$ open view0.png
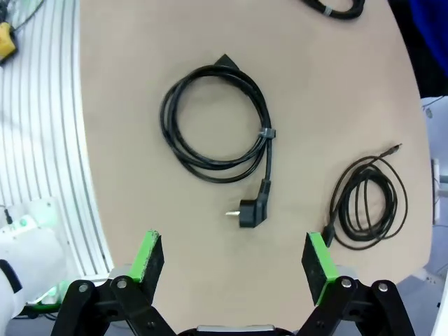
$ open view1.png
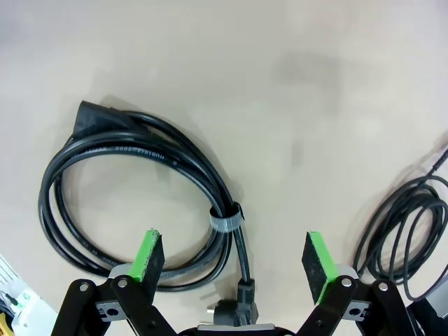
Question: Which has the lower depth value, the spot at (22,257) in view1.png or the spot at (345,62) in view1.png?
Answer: The spot at (345,62) in view1.png

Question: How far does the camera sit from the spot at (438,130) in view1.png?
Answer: 178 millimeters

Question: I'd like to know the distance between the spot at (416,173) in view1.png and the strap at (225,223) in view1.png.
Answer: 186 millimeters

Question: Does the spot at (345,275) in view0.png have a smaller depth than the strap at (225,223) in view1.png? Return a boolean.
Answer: True

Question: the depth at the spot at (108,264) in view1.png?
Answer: 191 millimeters

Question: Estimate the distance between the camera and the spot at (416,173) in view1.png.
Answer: 193 millimeters

